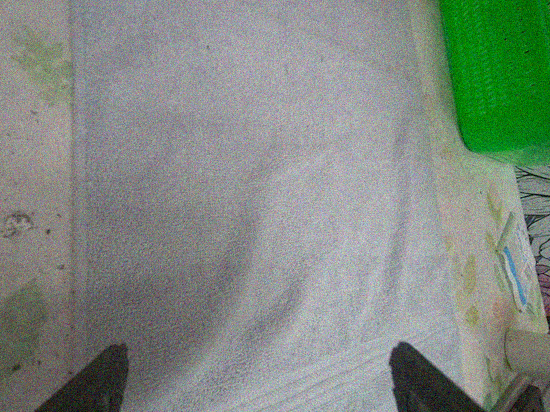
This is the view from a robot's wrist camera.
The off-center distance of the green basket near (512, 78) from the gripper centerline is 284 millimeters to the right.
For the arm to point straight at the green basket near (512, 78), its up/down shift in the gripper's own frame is 70 millimeters up.
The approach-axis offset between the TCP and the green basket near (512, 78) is 265 millimeters.
